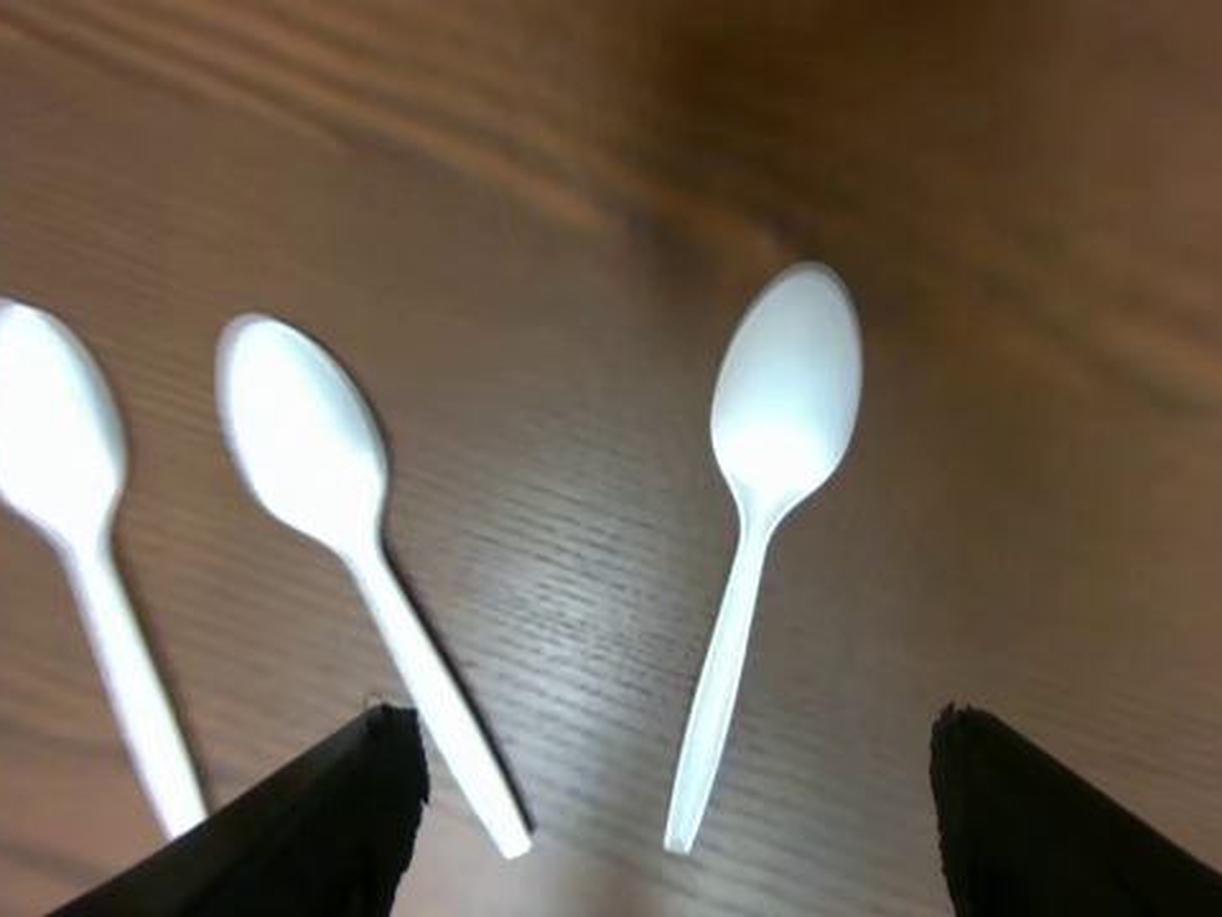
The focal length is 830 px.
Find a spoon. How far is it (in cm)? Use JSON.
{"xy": [790, 378], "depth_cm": 21.4}
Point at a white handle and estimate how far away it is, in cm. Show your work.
Location: (434, 686)
Opposite edges: (364, 558), (520, 853)
Size in pixels = sqrt((520 - 364)^2 + (853 - 558)^2) = 334 px
Real size: about 10.1 cm
Depth = focal length * real size / size in pixels = 830 * 10.1 / 334 = 25.1 cm
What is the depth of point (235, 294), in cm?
22.2
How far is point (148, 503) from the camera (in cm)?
23.4
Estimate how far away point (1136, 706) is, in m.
0.23
